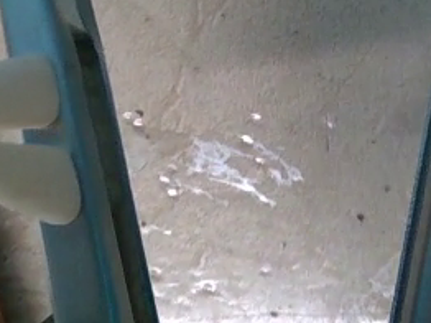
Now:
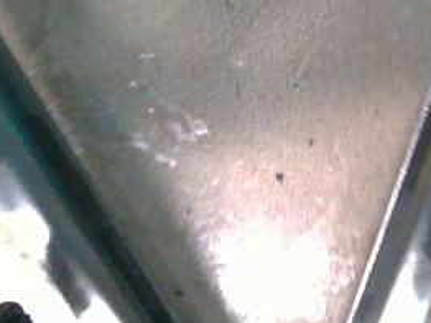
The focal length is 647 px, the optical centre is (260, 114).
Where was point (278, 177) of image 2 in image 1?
[360, 217]
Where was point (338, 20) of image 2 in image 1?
[409, 89]
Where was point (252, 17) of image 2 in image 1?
[339, 86]
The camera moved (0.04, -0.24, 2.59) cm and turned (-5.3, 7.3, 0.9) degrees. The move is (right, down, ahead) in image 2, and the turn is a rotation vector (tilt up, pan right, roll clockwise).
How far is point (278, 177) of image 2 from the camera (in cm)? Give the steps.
In image 1: (360, 217)
Lens distortion: small
Corrected for the turn = (360, 217) rotated by (5.3, -7.3, -0.9) degrees = (277, 155)
Disparity in y = 155 − 177 = -22 px
Pixels from centre = 155 − 114 = 41 px
Depth = (focal length × move down − pixels from centre × move ahead) ÷ disparity = (647 × (-0.24) − 41 × 2.59) ÷ (-22) = (-155.28 − 106.19) ÷ (-22) = -261.47 ÷ (-22) = 11.9 cm
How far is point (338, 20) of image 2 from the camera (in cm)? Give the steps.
In image 1: (409, 89)
Lens distortion: small
Corrected for the turn = (409, 89) rotated by (5.3, -7.3, -0.9) degrees = (324, 28)
Disparity in x = 324 − 338 = -14 px
Pixels from centre = 324 − 260 = 64 px
Depth = (focal length × move right − pixels from centre × move ahead) ÷ disparity = (647 × 0.04 − 64 × 2.59) ÷ (-14) = (25.88 − 165.76) ÷ (-14) = -139.88 ÷ (-14) = 10.0 cm
